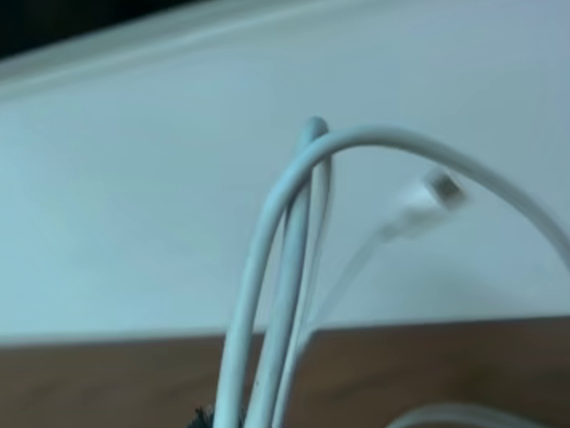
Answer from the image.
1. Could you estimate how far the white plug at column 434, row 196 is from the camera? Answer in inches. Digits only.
19.7
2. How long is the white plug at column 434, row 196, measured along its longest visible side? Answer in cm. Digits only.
8.4
